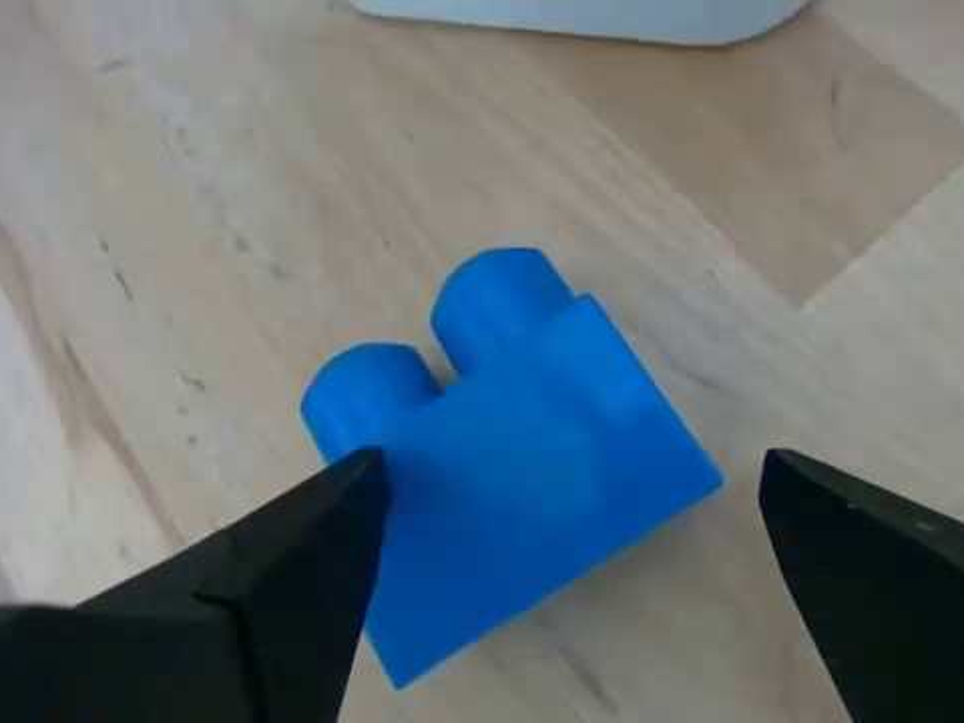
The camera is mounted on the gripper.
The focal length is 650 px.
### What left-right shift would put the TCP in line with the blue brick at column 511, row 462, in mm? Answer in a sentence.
In the left-right direction, the blue brick at column 511, row 462 is displaced from the claw by 11 mm left.

